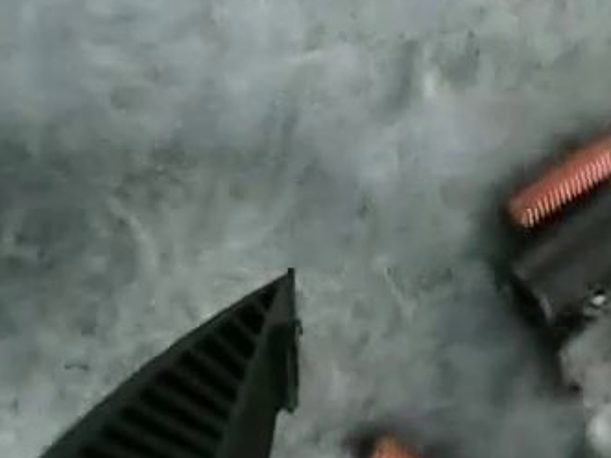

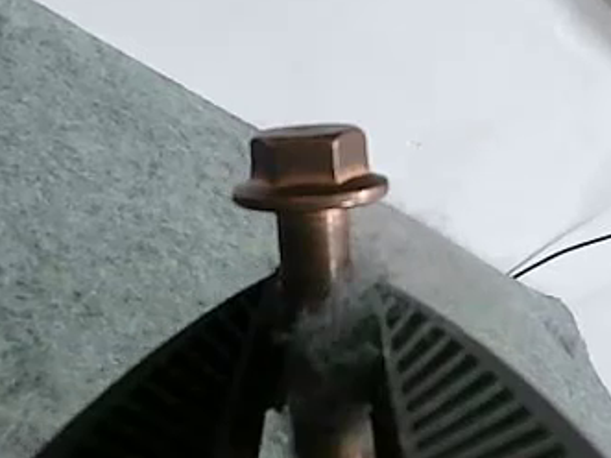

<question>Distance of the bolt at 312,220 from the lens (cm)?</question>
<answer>11.2</answer>
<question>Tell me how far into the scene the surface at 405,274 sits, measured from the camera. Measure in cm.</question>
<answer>57.7</answer>
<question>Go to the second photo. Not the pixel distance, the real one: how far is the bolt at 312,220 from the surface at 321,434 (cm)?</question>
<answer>2.9</answer>
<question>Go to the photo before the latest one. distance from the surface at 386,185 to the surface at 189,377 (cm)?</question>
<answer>8.0</answer>
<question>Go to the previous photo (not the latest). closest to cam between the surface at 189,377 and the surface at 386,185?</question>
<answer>surface at 189,377</answer>
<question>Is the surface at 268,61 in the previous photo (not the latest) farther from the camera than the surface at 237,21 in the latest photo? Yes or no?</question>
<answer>No.</answer>
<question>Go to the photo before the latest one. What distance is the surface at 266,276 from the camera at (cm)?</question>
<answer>16.8</answer>
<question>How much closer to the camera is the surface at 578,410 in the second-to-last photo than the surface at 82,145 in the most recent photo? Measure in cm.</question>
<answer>21.1</answer>
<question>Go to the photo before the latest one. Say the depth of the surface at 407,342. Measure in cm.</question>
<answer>17.3</answer>
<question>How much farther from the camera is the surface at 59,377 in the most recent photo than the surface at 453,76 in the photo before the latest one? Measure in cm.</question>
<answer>10.6</answer>
